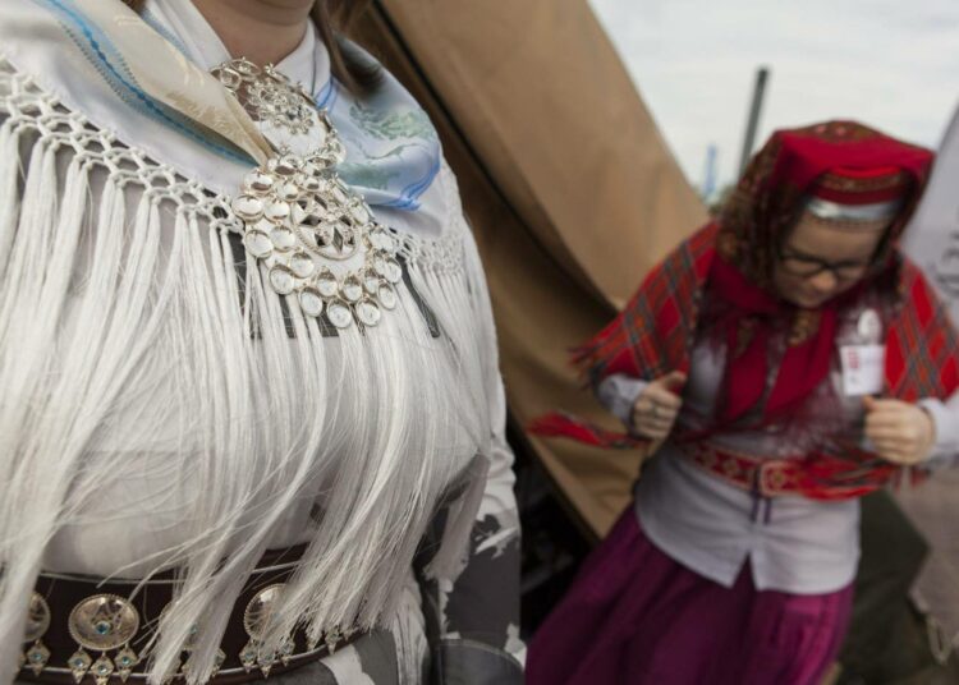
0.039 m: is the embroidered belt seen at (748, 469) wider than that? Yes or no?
yes
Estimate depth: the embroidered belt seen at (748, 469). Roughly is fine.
1.6 m
